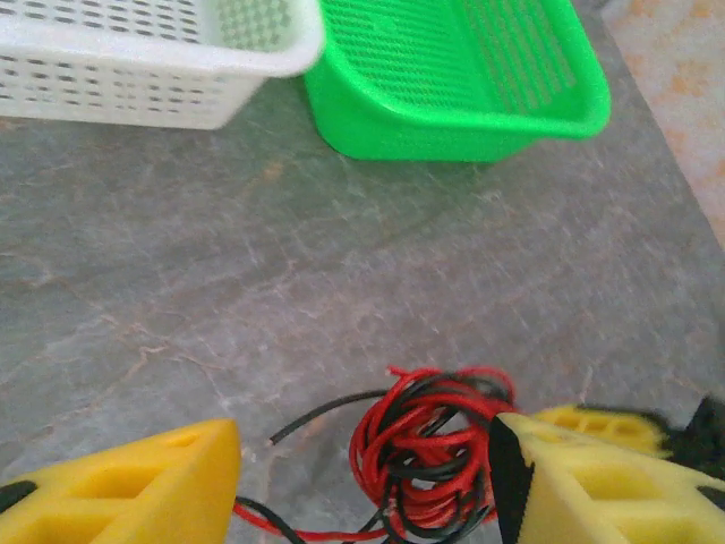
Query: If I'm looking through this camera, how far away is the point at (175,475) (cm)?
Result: About 6.8 cm from the camera.
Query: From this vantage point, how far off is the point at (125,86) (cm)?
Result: I'd say 23.5 cm.
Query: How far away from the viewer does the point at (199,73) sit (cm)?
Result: Somewhere near 20.9 cm.
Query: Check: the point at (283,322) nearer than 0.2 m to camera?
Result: no
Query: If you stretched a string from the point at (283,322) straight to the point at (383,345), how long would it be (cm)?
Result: Somewhere around 7.2 cm.
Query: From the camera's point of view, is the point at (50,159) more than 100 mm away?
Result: yes
